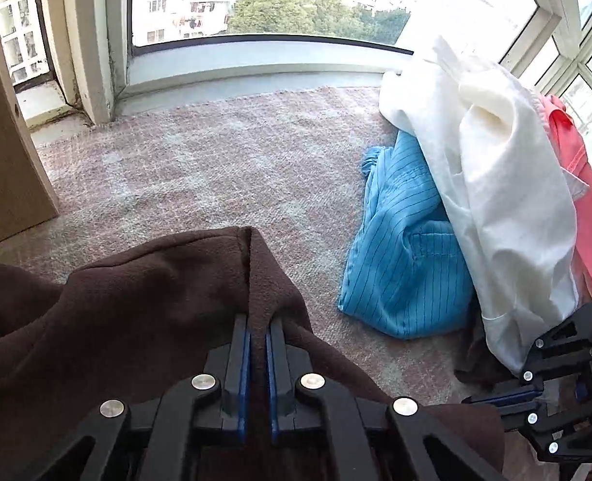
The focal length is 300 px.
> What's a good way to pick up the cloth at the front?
Pinch a raised fold, then lift slowly.
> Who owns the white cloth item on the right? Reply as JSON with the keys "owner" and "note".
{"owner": null, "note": "The photo does not show who owns it."}
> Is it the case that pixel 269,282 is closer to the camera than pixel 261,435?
No
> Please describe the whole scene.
Black gripper fingers with blue tips reach over a dark brown piece of fabric on a plaid-covered surface. To the right is a pile of blue striped, white and pinkish-red cloth items, with more black gripper parts near the bottom corner. Windows run along the back, with greenery and buildings outside, and a plain brown panel stands at the left edge.
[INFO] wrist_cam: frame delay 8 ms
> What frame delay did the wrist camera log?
8 ms
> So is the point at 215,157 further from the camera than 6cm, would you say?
Yes
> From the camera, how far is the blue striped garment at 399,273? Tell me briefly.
The blue striped garment at 399,273 sits about 14.1cm away.
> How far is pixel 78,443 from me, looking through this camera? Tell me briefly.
The camera is 3.9cm from pixel 78,443.
